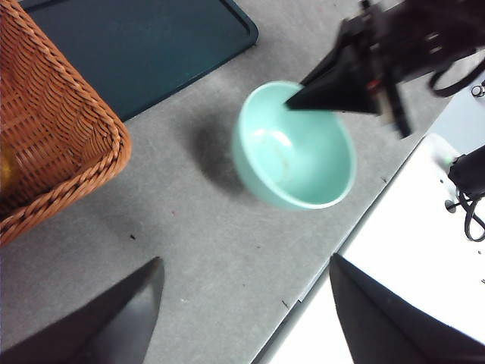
Question: Looking down the gripper's axis, how far ahead of the tips is the bowl at [293, 155]?
Answer: Something like 9.9 inches.

Question: distance left right from fingers to the bowl at [293, 155]?
Answer: 1.9 inches right, approximately.

Question: Is the wicker basket at [70, 143] further left than the gripper is? Answer yes or no.
Answer: yes

Question: gripper pushed 3 inches where it points... still short of the wicker basket at [70, 143]? Answer yes or no.
Answer: yes

